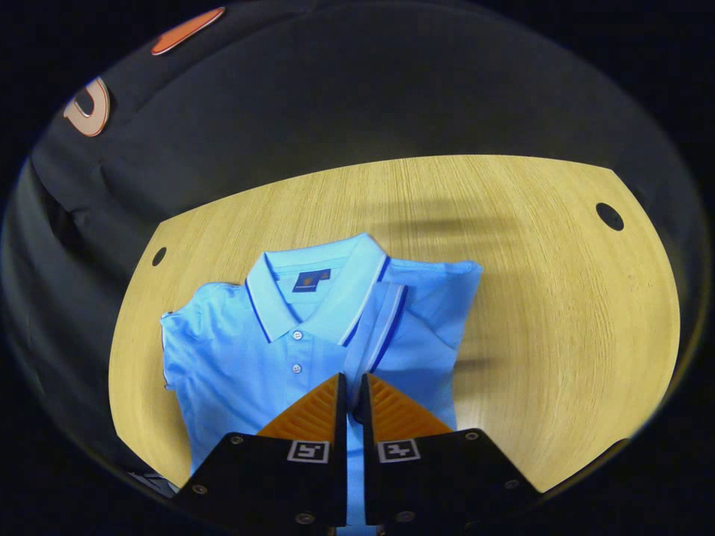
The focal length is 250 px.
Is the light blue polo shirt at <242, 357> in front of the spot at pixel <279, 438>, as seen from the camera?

No.

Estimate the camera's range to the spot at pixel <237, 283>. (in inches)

Approximately 11.1 in.

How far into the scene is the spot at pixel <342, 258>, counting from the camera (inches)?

The spot at pixel <342, 258> sits about 10.0 in away.

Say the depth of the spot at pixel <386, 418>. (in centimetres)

Depth: 8.8 cm.

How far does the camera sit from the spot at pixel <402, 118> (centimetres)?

Depth: 24.9 cm.

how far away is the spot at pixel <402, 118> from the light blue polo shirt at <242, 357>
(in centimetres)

My estimate is 37.9 cm.

